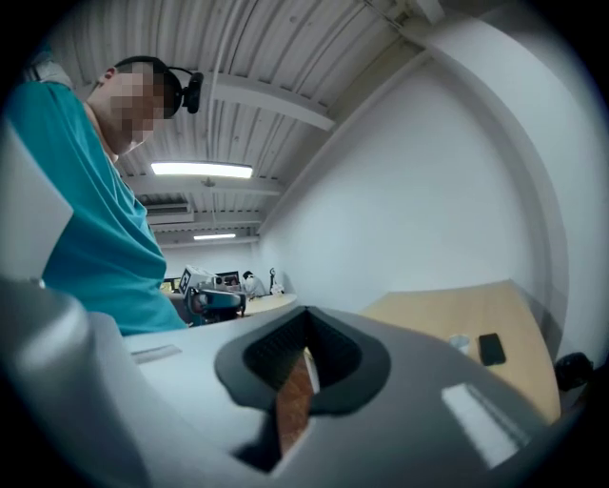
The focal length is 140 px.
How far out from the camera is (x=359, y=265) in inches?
59.70

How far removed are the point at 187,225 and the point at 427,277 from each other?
5.182 m

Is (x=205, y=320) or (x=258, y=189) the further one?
(x=258, y=189)

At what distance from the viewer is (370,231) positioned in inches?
53.85

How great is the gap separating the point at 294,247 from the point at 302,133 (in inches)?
75.12

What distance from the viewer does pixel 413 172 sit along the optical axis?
943mm

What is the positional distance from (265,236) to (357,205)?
329.7cm

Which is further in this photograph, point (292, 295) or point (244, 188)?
point (244, 188)

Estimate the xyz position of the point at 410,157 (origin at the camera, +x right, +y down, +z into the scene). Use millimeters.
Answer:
(868, -698, 935)

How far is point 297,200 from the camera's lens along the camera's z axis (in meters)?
2.495

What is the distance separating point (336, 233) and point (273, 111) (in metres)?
1.700

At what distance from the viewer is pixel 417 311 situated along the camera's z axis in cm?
69.2

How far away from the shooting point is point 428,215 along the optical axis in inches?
35.41

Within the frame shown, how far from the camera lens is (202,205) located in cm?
301.3

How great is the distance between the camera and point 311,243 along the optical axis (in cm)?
224.4

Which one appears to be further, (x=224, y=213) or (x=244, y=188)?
(x=224, y=213)

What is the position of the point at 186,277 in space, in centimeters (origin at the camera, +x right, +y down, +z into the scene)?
(-26.4, 8.0, 26.2)
